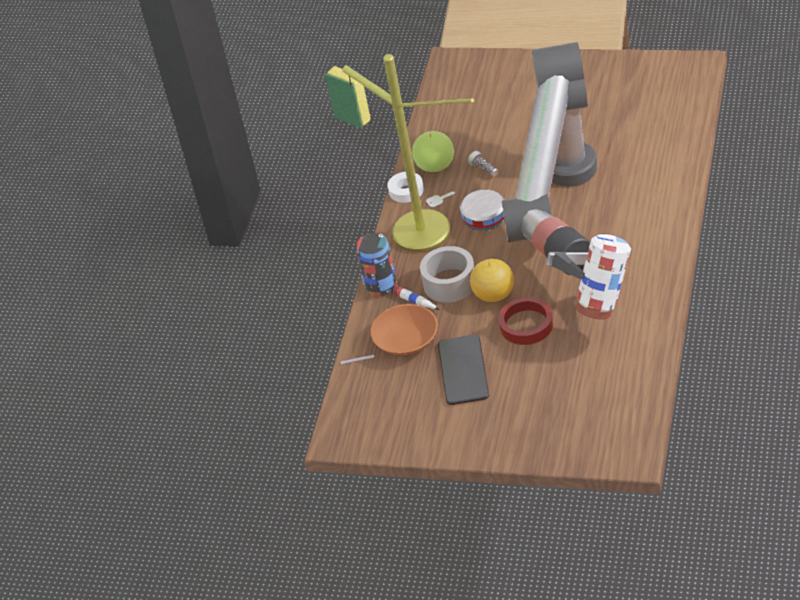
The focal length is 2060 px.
distance camera to the bolt @ x=480, y=162 (meters) = 3.97
closest between the point at x=723, y=156 and the marker @ x=413, y=297 = marker @ x=413, y=297
the point at x=517, y=338 range from camera (meters) = 3.63
measured depth of the can @ x=482, y=210 (meters) = 3.86
depth to the point at x=375, y=262 (meters) = 3.72
